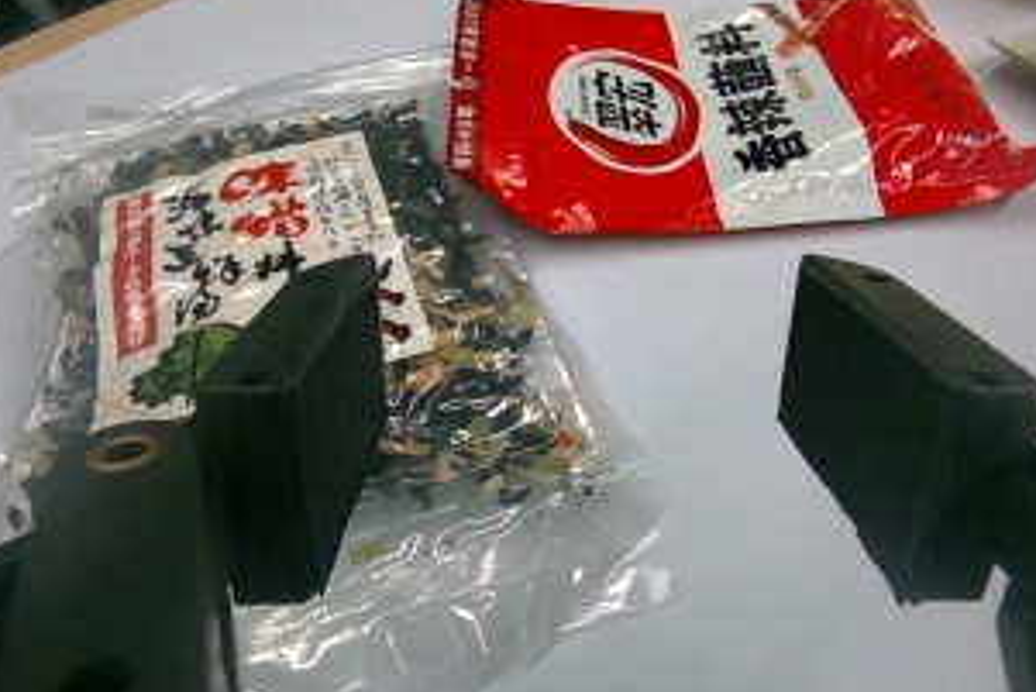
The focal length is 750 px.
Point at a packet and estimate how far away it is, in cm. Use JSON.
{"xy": [762, 115], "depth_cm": 30.2}
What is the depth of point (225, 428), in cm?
7.7
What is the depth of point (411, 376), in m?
0.216
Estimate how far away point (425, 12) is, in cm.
38.3
